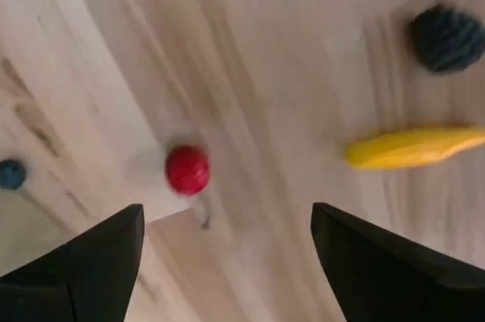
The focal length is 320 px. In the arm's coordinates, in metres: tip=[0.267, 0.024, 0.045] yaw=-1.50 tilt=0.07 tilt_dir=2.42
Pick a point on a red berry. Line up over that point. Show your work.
Red berry: at (188, 169)
Where the gripper would land: (229, 156)
Error right in the picture ≈ -0.020 m
Error up in the picture ≈ -0.001 m
Picture right, in the arm's axes = (cos(yaw), sin(yaw)) = (cos(-1.50), sin(-1.50)) = (0.071, -0.997)
Picture up, in the arm's axes = (-sin(yaw), cos(yaw)) = (0.997, 0.071)
Move = error right * picture right + error up * picture up = -0.020 * (0.071, -0.997) + (-0.001) * (0.997, 0.071) = (-0.002, 0.020) m
Goal = tip + move = (0.267, 0.024) + (-0.002, 0.020) = (0.265, 0.044) m
Distance to move = sqrt((-0.002)^2 + 0.020^2) = 0.02010 m
Lined up before the move (within 0.02 m)? 0.02010 >= 0.02, so no
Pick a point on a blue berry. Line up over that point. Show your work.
Blue berry: at (9, 174)
Where the gripper would land: (229, 156)
Error right in the picture ≈ -0.109 m
Error up in the picture ≈ -0.006 m
Picture right, in the arm's axes = (cos(yaw), sin(yaw)) = (cos(-1.50), sin(-1.50)) = (0.071, -0.997)
Picture up, in the arm's axes = (-sin(yaw), cos(yaw)) = (0.997, 0.071)
Move = error right * picture right + error up * picture up = -0.109 * (0.071, -0.997) + (-0.006) * (0.997, 0.071) = (-0.014, 0.108) m
Goal = tip + move = (0.267, 0.024) + (-0.014, 0.108) = (0.253, 0.132) m
Distance to move = sqrt((-0.014)^2 + 0.108^2) = 0.109 m
Lined up before the move (within 0.02 m)? 0.109 >= 0.02, so no
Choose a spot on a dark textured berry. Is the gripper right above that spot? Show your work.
Dark textured berry: at (448, 37)
Where the gripper would land: (229, 156)
Error right in the picture ≈ 0.083 m
Error up in the picture ≈ 0.057 m
Picture right, in the arm's axes = (cos(yaw), sin(yaw)) = (cos(-1.50), sin(-1.50)) = (0.071, -0.997)
Picture up, in the arm's axes = (-sin(yaw), cos(yaw)) = (0.997, 0.071)
Move = error right * picture right + error up * picture up = 0.083 * (0.071, -0.997) + 0.057 * (0.997, 0.071) = (0.063, -0.079) m
Goal = tip + move = (0.267, 0.024) + (0.063, -0.079) = (0.330, -0.055) m
Distance to move = sqrt(0.063^2 + (-0.079)^2) = 0.101 m
Lined up (within 0.02 m)? 0.101 >= 0.02, so no
